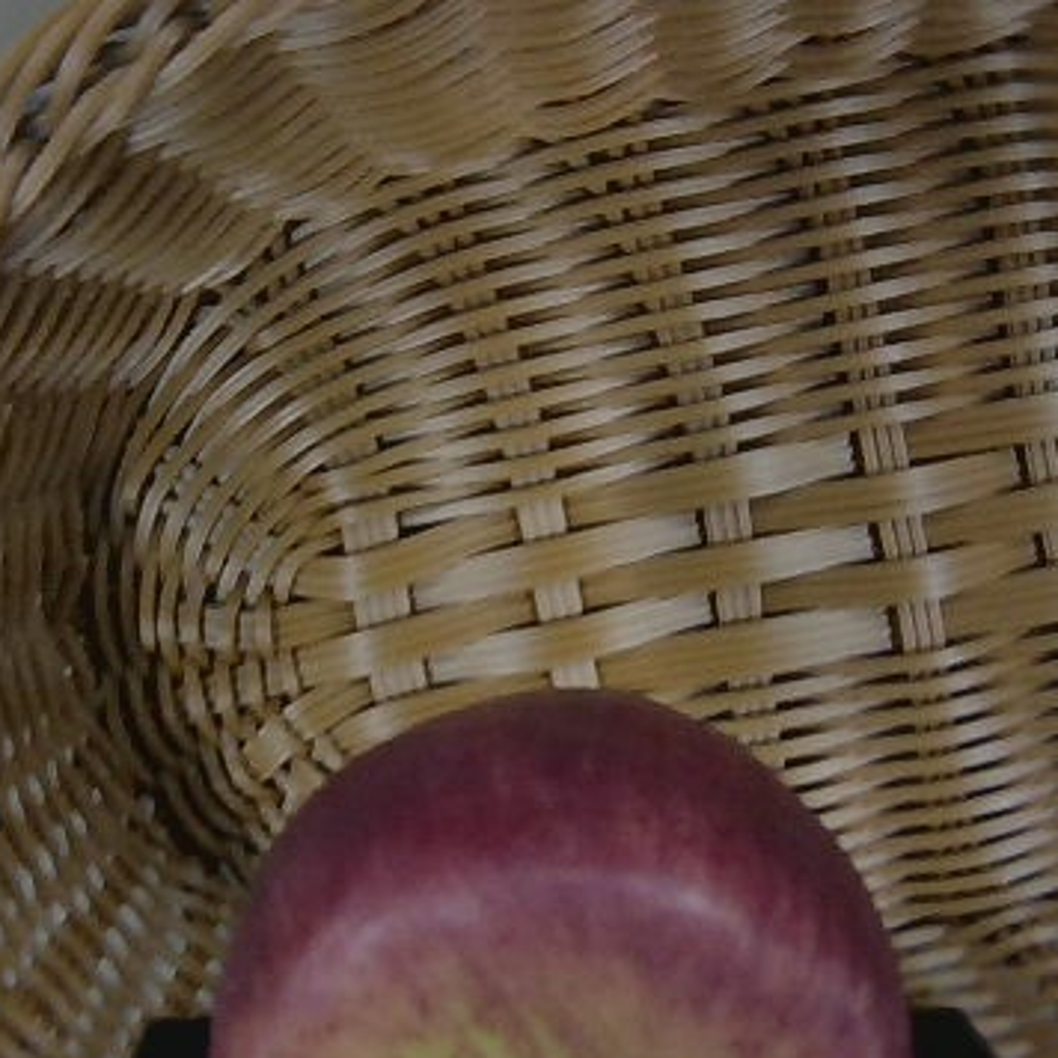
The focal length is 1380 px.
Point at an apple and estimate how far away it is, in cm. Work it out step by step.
Position in the image: (563, 1014)
Endpoints: (218, 986), (901, 986)
Size in the image = 901 - 218 = 683 px
Real size ≈ 6.6 cm
Distance = focal length × real size / size in the image = 1380 × 6.6 / 683 = 13.3 cm
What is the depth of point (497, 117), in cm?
24.1
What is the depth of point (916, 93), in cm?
25.2
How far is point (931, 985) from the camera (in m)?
0.275
